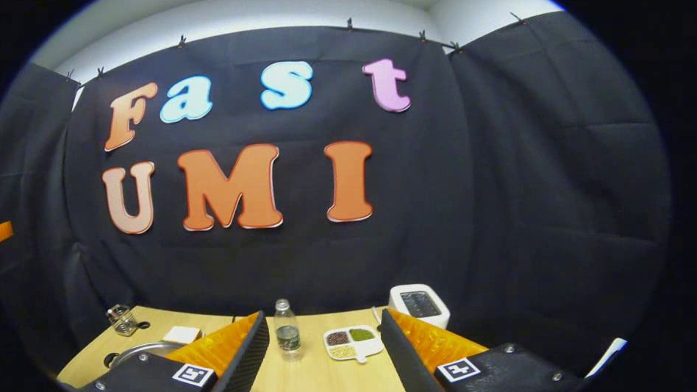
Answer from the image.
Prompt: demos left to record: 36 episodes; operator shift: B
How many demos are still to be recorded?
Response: 36 episodes

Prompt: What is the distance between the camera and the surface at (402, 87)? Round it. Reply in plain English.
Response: The surface at (402, 87) appears at a camera distance of 85 cm.

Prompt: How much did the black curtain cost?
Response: The photo can't show what the curtain cost, so I can't tell.

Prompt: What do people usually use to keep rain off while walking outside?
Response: An umbrella or a raincoat

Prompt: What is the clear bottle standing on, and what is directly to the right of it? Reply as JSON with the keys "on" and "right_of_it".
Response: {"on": "wooden table", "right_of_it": "white divided tray with food-like contents"}

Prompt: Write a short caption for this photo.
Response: A gripper's-eye view of a wooden table with a few items on it, in front of a black curtain with large colourful letters.

